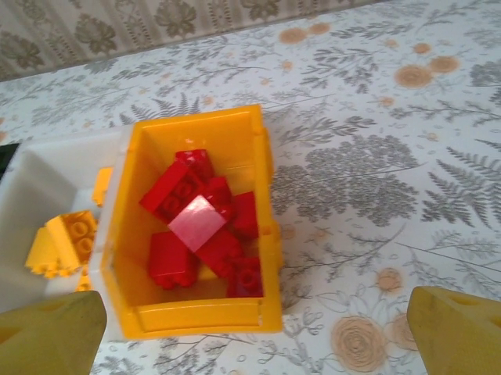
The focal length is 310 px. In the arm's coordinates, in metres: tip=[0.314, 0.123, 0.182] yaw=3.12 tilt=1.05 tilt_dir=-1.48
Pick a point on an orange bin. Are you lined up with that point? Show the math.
Orange bin: at (262, 156)
Spot straight below the gripper: (298, 356)
Error right in the image ≈ -0.009 m
Error up in the image ≈ 0.132 m
Image right, in the arm's axes = (cos(yaw), sin(yaw)) = (cos(3.12), sin(3.12)) = (-1.000, 0.022)
Image up, in the arm's axes = (-sin(yaw), cos(yaw)) = (-0.022, -1.000)
Move = error right * image right + error up * image up = -0.009 * (-1.000, 0.022) + 0.132 * (-0.022, -1.000) = (0.006, -0.132) m
New position = tip + move = (0.314, 0.123) + (0.006, -0.132) = (0.320, -0.009) m
Distance to move = sqrt(0.006^2 + (-0.132)^2) = 0.132 m
Lined up (within 0.02 m)? 0.132 >= 0.02, so no
